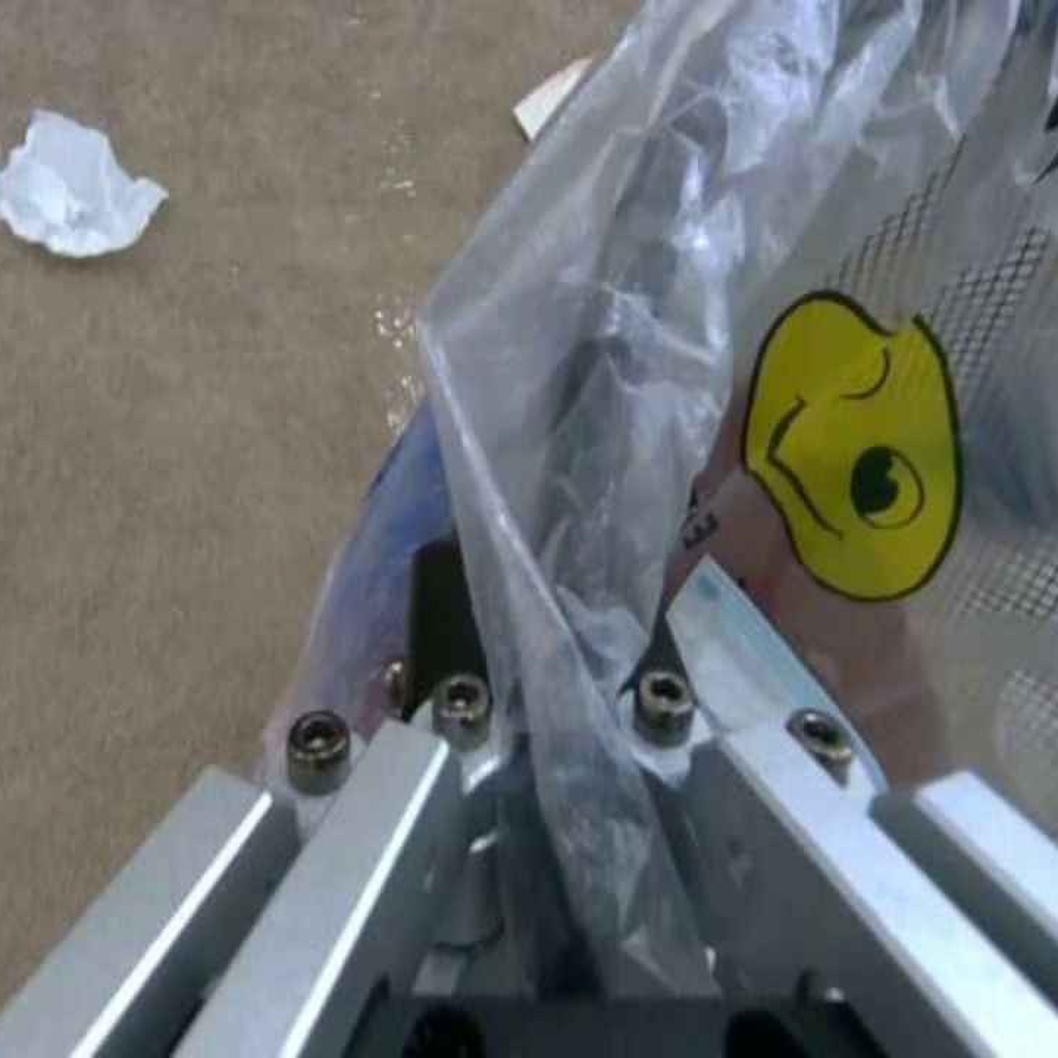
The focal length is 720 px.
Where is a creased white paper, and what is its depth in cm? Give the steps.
Pixel: (62, 193)
Edge pixels: (18, 147), (128, 246)
Apparent size = √((128 − 18)² + (246 − 147)²) = 148 px
Real size ≈ 9.6 cm
Depth = focal length × real size / apparent size = 720 × 9.6 / 148 = 46.7 cm
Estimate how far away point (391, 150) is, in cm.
58.1
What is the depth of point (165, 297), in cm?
49.0
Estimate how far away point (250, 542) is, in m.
0.446
